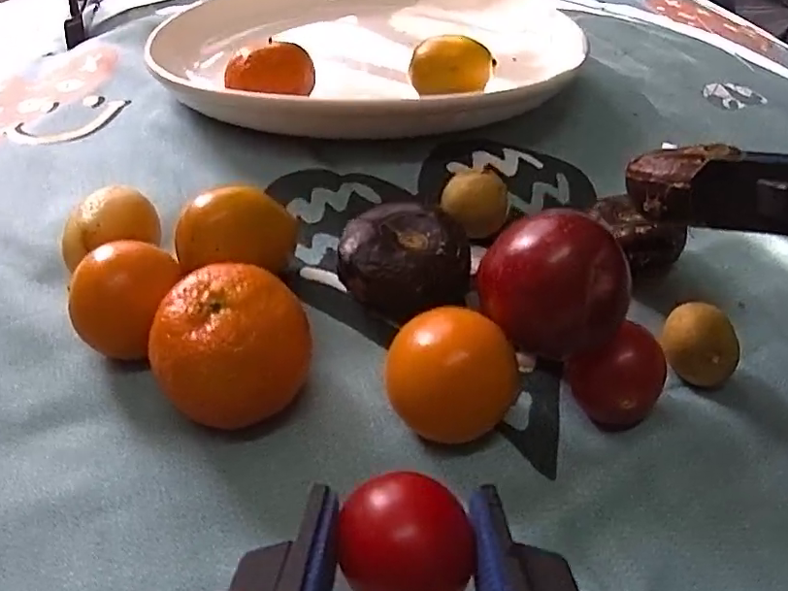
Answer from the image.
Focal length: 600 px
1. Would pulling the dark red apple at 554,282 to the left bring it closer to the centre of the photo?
Yes.
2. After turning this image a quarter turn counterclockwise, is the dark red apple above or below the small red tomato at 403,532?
Above.
